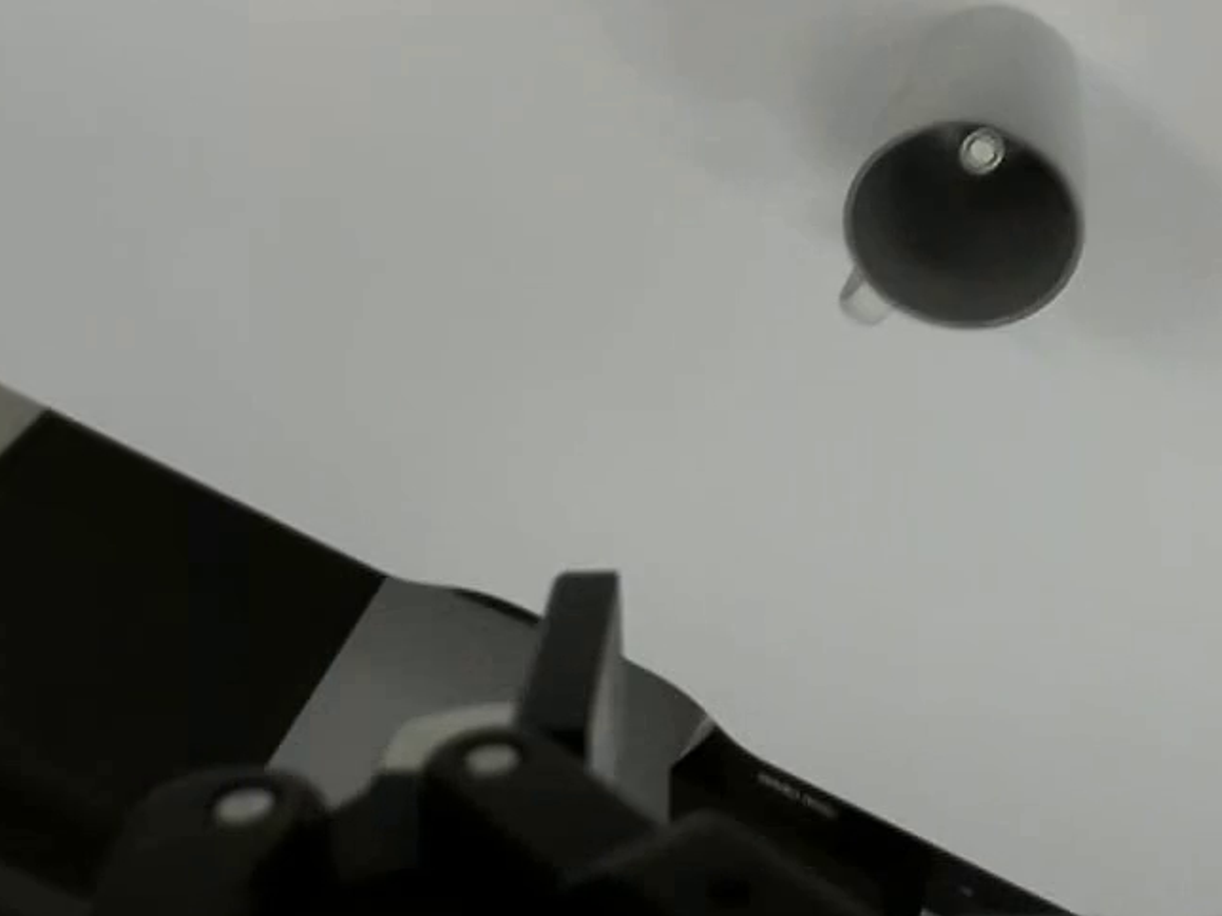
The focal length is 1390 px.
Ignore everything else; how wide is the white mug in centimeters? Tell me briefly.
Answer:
7.3cm wide.
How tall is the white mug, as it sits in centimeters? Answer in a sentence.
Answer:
Its top is 13.9cm up.
